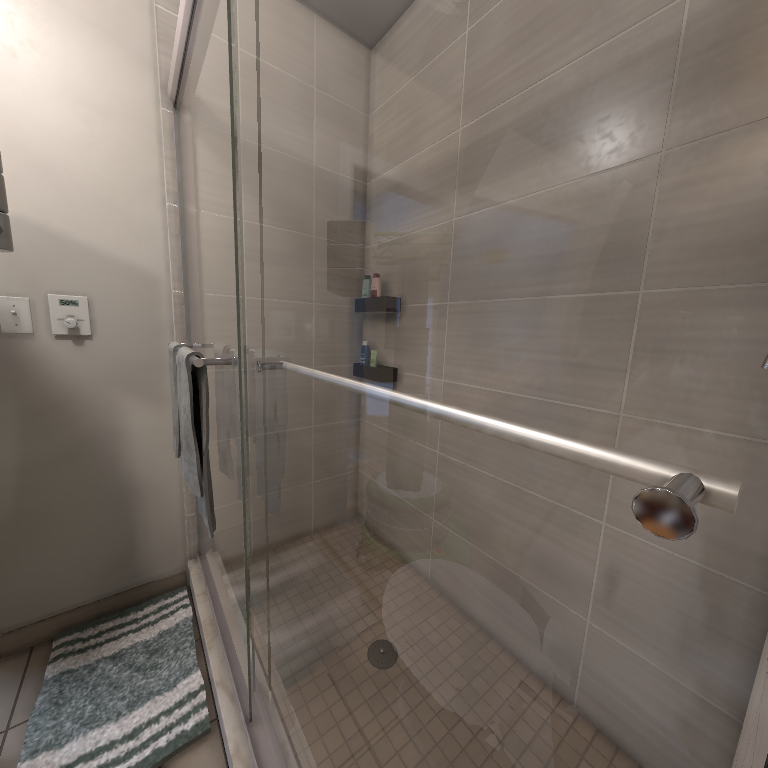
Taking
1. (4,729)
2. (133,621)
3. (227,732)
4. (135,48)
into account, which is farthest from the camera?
(133,621)

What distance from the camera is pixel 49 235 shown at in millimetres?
1070

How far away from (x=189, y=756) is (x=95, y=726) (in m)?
0.31

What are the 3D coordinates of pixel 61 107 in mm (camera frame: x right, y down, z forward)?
(-1038, -890, 1044)

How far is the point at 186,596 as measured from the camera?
1412mm

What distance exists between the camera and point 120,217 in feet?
3.83

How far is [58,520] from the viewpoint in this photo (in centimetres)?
119.0

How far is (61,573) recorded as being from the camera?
1.22 m

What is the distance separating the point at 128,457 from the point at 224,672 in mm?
845

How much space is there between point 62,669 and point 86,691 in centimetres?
14.5

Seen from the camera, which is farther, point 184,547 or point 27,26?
point 184,547

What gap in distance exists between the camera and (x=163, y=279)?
1.27 meters

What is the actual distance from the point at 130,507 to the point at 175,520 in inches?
7.26

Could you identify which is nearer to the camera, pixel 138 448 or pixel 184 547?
pixel 138 448

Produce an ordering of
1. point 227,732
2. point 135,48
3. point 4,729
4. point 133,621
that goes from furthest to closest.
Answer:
1. point 133,621
2. point 135,48
3. point 4,729
4. point 227,732

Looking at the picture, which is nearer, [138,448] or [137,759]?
[137,759]

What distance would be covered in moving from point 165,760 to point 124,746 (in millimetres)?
135

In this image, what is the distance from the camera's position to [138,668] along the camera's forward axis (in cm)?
112.1

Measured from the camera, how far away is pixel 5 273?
1.02m

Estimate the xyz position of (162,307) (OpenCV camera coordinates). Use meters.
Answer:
(-0.876, -0.302, 1.282)

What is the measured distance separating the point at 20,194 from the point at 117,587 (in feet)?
4.81

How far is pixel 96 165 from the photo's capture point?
1.11 metres

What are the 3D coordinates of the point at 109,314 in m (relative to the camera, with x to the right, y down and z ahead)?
(-1.007, -0.255, 1.190)
